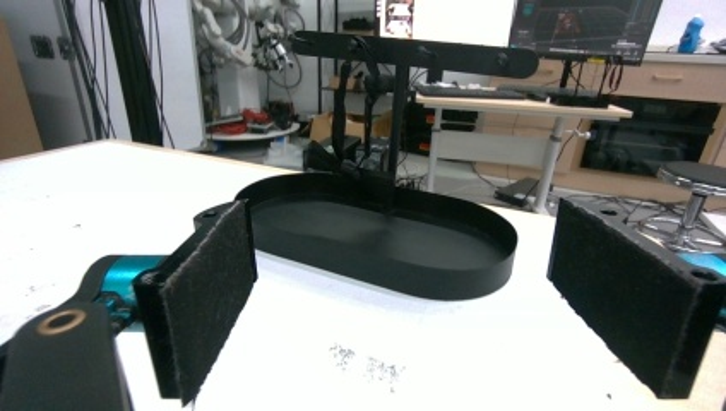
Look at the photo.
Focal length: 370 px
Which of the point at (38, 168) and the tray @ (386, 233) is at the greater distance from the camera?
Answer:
The point at (38, 168).
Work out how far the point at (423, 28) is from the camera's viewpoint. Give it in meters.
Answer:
Approximately 1.669 metres.
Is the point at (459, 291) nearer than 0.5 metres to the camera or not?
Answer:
Yes.
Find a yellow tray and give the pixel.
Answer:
Yellow tray not visible.
